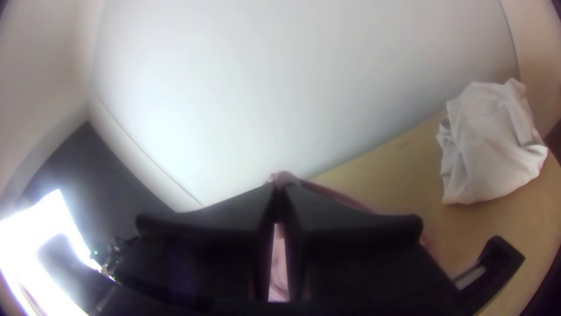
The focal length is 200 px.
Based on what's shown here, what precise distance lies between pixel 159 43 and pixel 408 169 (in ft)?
2.971

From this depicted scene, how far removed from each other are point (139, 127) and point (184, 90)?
21.48 inches

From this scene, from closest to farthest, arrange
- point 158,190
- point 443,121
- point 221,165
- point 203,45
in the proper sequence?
point 443,121, point 203,45, point 221,165, point 158,190

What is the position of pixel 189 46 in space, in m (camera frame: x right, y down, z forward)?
(-0.322, -0.307, 0.603)

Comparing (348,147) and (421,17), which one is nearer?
(421,17)

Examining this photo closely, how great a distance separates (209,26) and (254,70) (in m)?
0.213

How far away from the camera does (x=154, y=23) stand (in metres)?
0.571

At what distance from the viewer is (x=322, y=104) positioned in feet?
2.001

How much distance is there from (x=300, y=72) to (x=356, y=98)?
0.603 feet

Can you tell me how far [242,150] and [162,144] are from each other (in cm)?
54.4

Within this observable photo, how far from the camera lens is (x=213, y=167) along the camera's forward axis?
0.957 m

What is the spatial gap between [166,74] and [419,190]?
912 millimetres

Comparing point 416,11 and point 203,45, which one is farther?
point 203,45

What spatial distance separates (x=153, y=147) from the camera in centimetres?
104.3

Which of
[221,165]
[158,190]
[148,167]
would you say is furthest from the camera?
[158,190]

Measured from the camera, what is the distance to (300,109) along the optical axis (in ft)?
2.107

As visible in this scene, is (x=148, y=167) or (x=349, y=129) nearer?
(x=349, y=129)

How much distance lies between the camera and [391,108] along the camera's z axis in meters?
0.552

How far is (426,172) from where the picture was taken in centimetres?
33.4

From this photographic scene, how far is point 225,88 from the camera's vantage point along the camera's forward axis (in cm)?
66.9

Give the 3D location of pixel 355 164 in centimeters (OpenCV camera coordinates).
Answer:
(20.9, 8.6, 53.7)

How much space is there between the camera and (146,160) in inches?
46.59

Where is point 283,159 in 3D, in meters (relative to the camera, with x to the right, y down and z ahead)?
(0.011, 0.099, 0.787)
